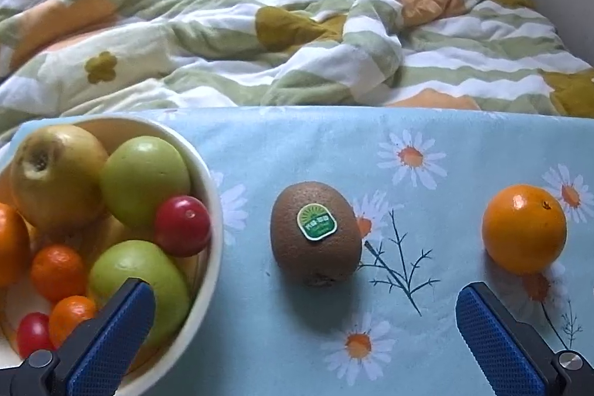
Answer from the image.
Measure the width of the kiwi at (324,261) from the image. 5 centimeters.
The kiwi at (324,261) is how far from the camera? 18 centimeters.
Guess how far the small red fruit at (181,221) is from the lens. 16 centimeters.
